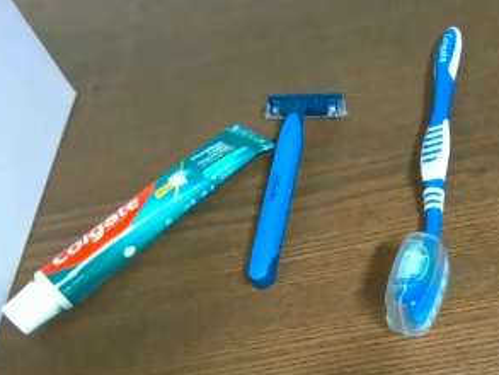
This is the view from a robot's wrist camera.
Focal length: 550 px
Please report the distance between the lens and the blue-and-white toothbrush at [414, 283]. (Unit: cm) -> It's 20.7 centimetres away.
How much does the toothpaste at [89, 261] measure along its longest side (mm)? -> Maybe 142 millimetres.
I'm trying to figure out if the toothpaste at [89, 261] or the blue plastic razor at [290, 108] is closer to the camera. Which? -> Should be the toothpaste.
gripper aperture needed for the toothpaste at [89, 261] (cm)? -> The toothpaste at [89, 261]: about 2.2 centimetres.
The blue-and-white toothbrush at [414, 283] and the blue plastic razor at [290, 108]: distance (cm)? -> I'd say 13.6 centimetres.
